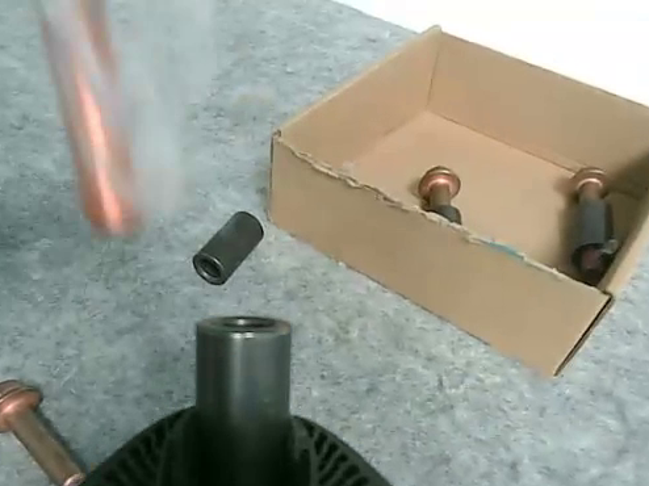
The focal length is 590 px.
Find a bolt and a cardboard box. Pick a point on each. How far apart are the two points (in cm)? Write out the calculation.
Bolt: at (12, 401), depth ≈ 20.5 cm
Cardboard box: at (449, 101), depth ≈ 35.8 cm
Offset in the image plane ≈ 25.2 cm
Depth offset = 35.8 − 20.5 = 15.3 cm
Total distance = √(offset in the image plane² + depth offset²) = √(25.2² + 15.3²) = 29.5 cm
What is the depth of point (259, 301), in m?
0.26
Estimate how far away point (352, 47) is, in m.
0.43
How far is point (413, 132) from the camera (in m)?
0.35
